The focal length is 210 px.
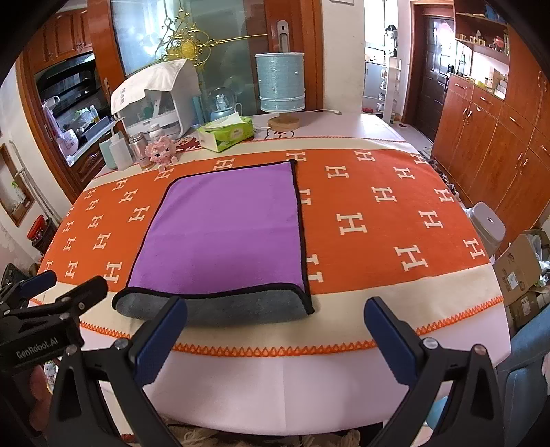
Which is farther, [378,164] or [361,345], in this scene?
[378,164]

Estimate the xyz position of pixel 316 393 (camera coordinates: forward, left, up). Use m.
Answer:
(0.185, -0.046, -0.177)

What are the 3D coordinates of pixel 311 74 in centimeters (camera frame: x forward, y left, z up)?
(58.9, -12.8, 58.6)

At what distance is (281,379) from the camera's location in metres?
0.20

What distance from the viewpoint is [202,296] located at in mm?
267

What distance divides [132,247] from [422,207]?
58.0cm

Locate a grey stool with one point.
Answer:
(486,227)

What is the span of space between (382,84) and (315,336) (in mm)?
3279

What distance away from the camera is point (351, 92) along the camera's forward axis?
0.63 metres

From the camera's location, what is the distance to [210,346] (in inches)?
9.01

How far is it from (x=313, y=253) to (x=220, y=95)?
59.2 centimetres

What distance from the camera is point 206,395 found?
0.19 meters

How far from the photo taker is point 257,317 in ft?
0.78

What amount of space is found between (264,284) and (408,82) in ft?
11.19

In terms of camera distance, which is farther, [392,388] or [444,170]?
[444,170]

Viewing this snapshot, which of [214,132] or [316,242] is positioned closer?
[316,242]

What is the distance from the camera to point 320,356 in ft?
0.70

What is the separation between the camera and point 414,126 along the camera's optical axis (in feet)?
7.81
